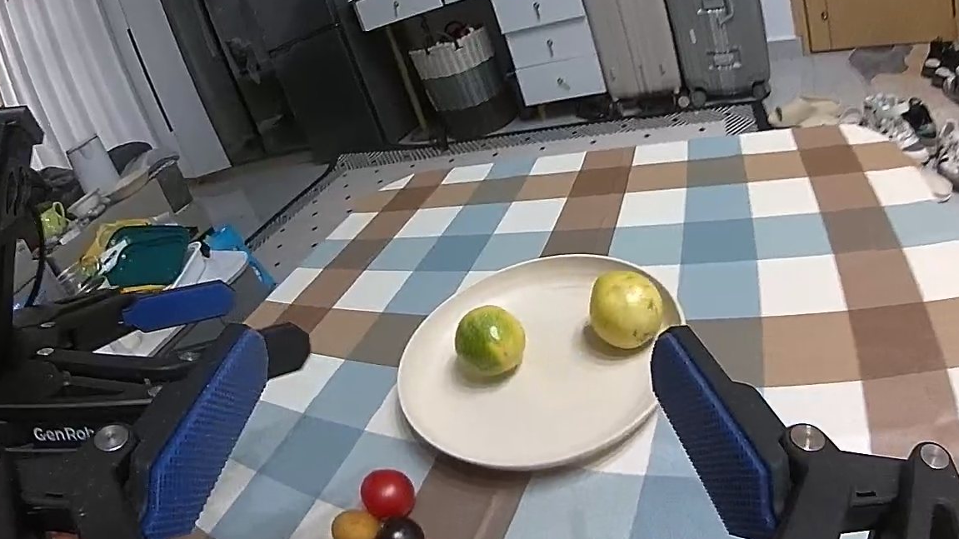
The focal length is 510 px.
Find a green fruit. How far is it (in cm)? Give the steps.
Location: (488, 337)
Edges: (455, 341), (525, 341)
Size in the image = 525 - 455 = 70 px
Real size ~ 4.7 cm
Depth = focal length * real size / size in the image = 510 * 4.7 / 70 = 34.2 cm
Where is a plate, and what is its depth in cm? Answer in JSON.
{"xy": [576, 394], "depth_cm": 30.6}
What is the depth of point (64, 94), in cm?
269.2
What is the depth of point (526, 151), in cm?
191.6
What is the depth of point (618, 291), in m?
0.317
